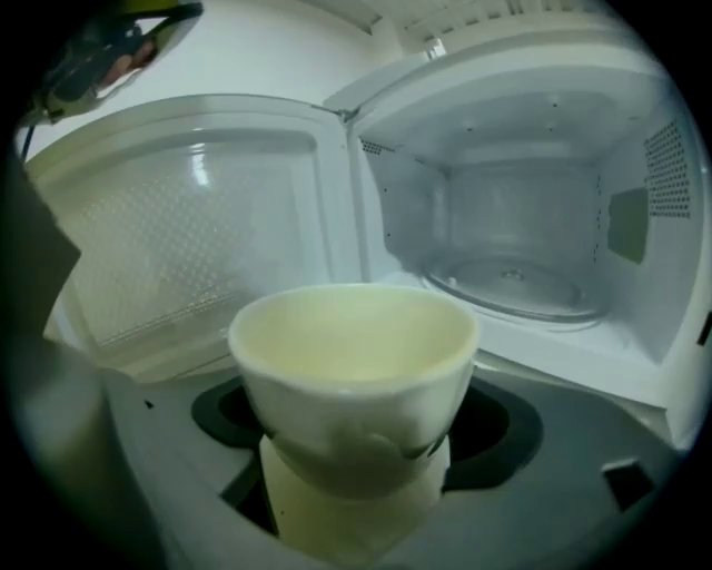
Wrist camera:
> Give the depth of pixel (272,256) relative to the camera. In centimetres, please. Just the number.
14.2
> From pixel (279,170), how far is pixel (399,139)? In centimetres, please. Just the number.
15.0
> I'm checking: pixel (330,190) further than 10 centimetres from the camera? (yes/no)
Yes.
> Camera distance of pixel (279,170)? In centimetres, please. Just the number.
13.1
